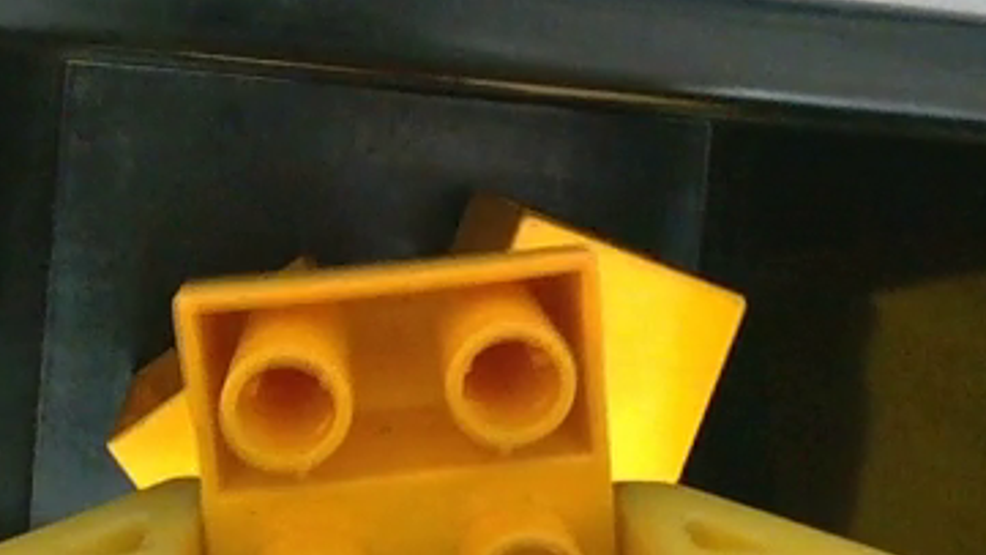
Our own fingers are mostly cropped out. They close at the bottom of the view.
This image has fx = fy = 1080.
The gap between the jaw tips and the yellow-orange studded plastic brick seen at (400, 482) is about 1.5 cm.
